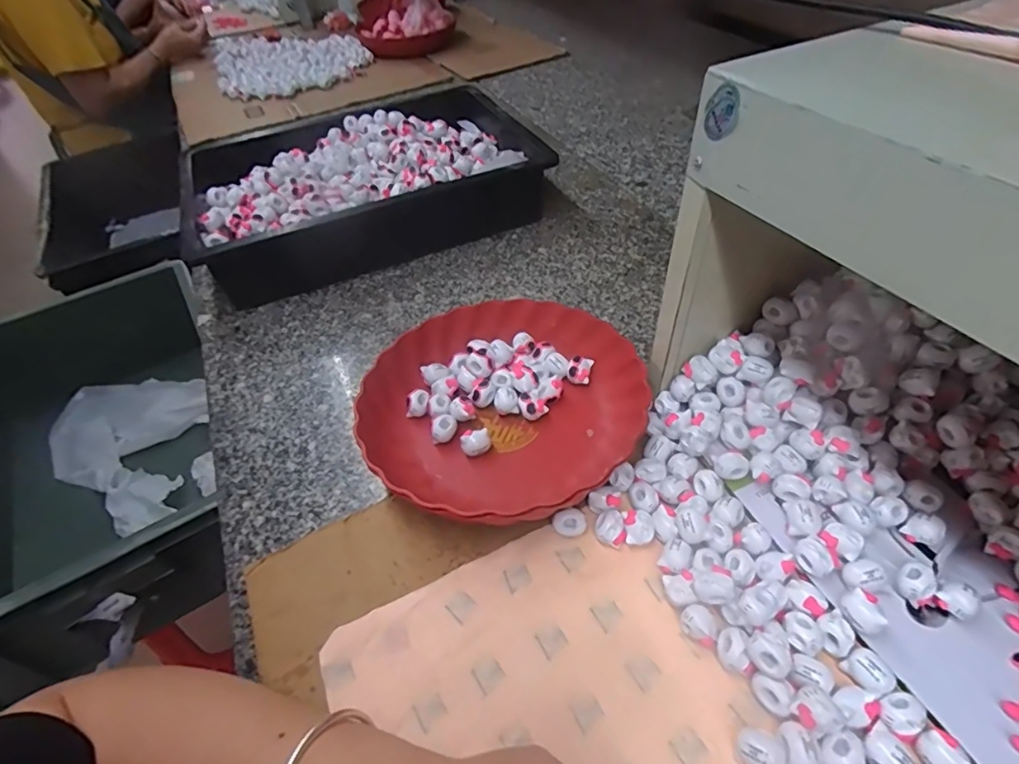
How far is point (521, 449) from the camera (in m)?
0.45
